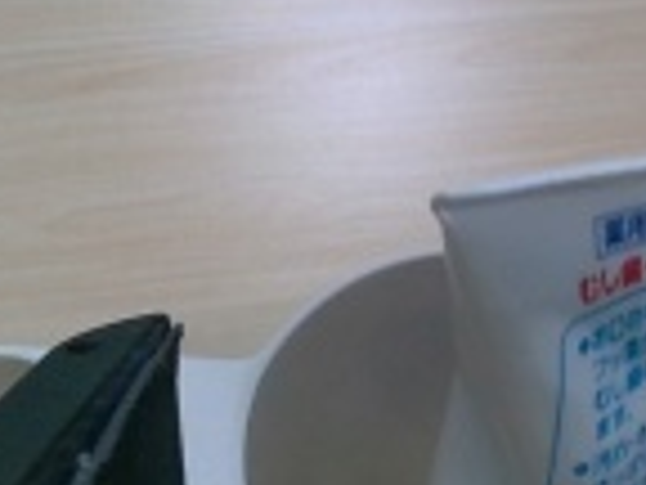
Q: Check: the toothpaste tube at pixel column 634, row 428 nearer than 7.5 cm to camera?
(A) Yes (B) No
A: (B)
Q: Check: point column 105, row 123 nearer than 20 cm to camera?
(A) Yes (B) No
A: (B)
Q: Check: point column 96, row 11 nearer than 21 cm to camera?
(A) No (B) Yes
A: (A)
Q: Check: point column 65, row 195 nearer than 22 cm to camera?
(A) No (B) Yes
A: (A)
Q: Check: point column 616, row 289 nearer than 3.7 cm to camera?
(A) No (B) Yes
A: (A)
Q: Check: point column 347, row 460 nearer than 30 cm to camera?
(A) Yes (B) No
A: (A)
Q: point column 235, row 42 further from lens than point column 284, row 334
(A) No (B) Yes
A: (B)
